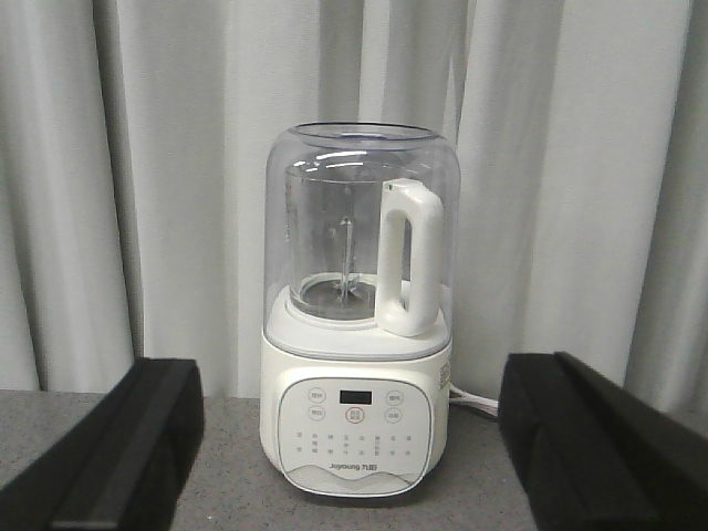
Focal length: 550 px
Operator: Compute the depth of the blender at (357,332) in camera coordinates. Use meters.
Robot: 0.538
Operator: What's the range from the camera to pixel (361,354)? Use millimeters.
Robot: 510
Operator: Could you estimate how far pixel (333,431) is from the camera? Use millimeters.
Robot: 521
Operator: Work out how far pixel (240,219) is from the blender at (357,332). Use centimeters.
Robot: 22.4
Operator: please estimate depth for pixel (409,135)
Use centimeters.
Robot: 56.5
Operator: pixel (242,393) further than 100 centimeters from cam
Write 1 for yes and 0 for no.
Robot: 0
